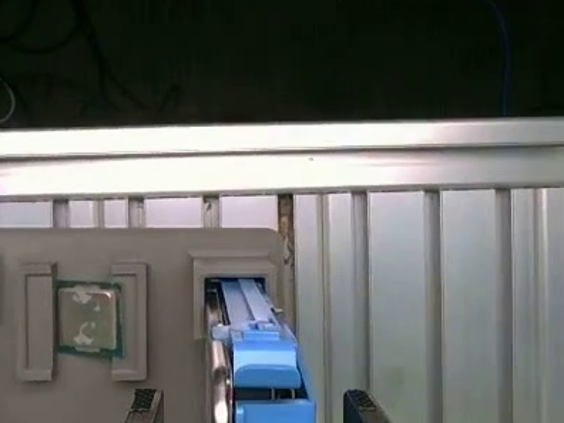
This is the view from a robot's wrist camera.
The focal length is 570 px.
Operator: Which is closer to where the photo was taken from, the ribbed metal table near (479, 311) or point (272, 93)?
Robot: The ribbed metal table near (479, 311) is closest.
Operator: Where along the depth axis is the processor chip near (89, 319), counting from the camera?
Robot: Around 276 millimetres.
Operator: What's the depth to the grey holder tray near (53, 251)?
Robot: Approximately 281 millimetres.
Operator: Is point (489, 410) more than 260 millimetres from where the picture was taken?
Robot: yes
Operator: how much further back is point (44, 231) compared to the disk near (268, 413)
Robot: Something like 135 millimetres.
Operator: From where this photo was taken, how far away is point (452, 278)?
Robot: I'd say 321 millimetres.
